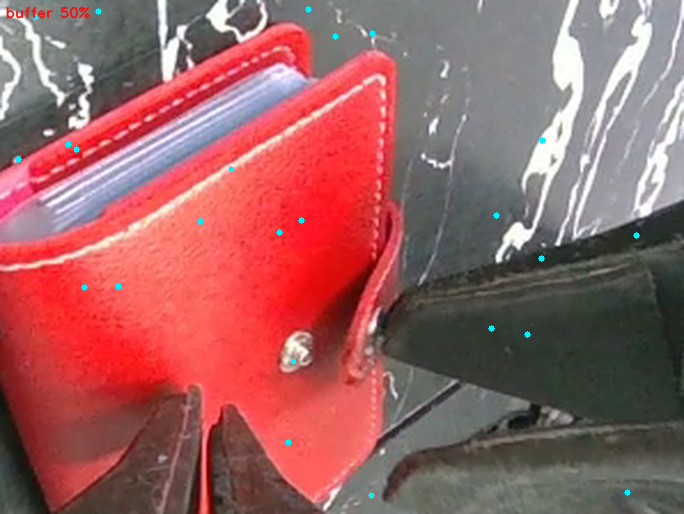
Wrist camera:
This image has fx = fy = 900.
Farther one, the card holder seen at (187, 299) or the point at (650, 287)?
the point at (650, 287)
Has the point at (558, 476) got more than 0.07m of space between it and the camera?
yes
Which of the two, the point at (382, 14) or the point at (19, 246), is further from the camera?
The point at (382, 14) is more distant.
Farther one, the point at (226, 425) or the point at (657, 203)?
The point at (657, 203).
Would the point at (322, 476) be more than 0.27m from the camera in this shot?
no
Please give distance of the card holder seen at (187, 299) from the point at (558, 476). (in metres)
I'd say 0.062m.
